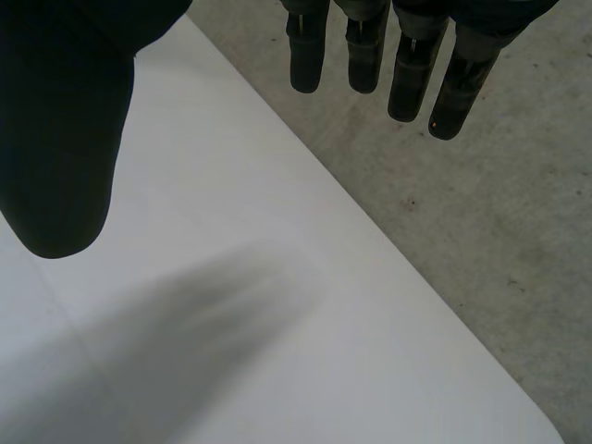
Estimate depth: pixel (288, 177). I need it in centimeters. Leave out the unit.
56.7
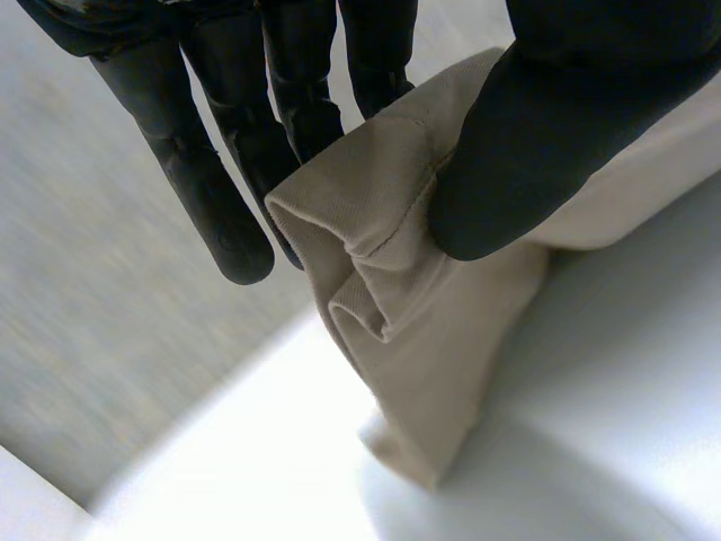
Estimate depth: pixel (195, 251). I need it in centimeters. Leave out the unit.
57.9
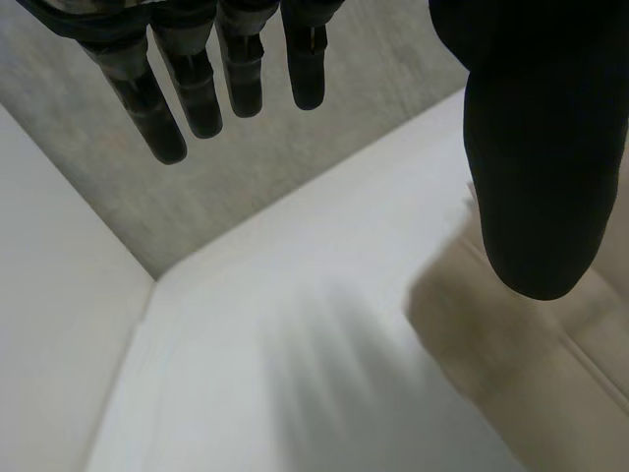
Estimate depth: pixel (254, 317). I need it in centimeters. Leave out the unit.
42.0
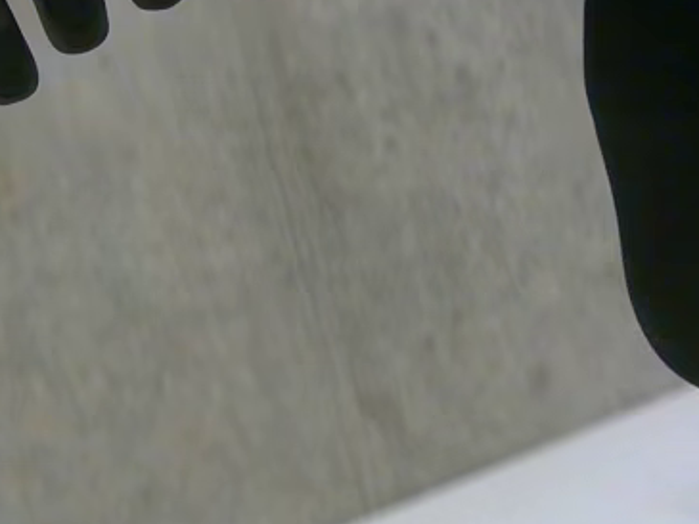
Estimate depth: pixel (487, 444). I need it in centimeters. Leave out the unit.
79.4
